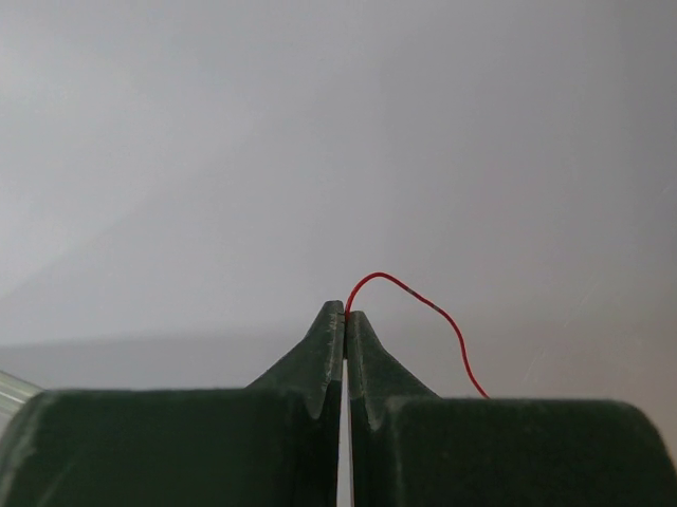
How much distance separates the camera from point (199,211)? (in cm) 48.9 cm
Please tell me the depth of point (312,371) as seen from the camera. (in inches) 3.5 in
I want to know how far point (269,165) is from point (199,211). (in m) 0.095 m
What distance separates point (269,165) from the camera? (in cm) 46.0 cm
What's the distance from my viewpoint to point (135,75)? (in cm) 44.5 cm
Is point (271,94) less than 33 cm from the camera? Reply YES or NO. NO
